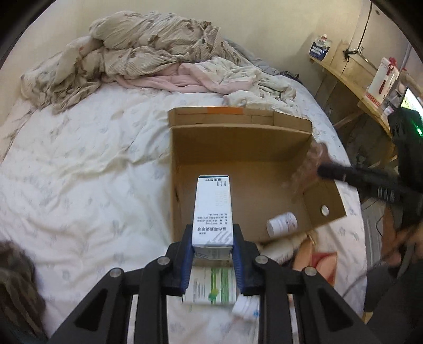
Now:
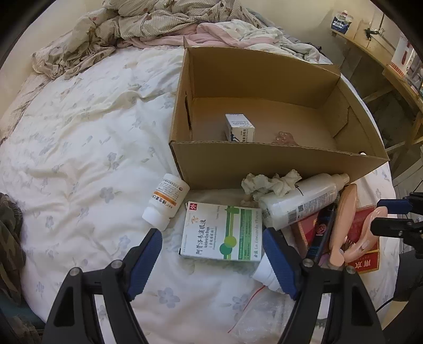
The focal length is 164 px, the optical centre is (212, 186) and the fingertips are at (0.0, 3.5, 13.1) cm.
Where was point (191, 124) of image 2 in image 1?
[178, 195]
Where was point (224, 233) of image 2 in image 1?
[210, 287]
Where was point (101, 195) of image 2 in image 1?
[114, 259]
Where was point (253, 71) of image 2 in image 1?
[230, 141]
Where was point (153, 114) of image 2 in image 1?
[146, 185]
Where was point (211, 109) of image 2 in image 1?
[195, 177]
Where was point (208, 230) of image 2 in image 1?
[199, 285]
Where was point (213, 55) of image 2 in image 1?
[195, 132]
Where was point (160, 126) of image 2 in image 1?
[154, 198]
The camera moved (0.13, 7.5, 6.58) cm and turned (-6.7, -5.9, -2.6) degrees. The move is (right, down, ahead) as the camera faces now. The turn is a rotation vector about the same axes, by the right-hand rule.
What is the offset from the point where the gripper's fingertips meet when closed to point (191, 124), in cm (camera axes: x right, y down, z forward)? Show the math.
Match in image 1: (178, 195)
Lens distortion: too large to triangulate
Depth ≈ 23.1 cm
Right of the camera ≈ -3.2 cm
Down from the camera ≈ -9.2 cm
Offset = (right, down, depth) − fingertips = (-3.2, -9.2, 23.1) − (0.0, 3.5, 13.1) = (-3.2, -12.7, 10.0) cm
Between the fingers? no
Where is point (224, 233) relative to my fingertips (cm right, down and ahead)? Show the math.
Match in image 1: (210, 287)
Lens distortion: too large to triangulate
Depth ≈ 15.1 cm
Right of the camera ≈ 1.1 cm
Down from the camera ≈ 4.5 cm
Offset = (right, down, depth) − fingertips = (1.1, 4.5, 15.1) − (0.0, 3.5, 13.1) = (1.1, 1.0, 2.0) cm
Between the fingers? no
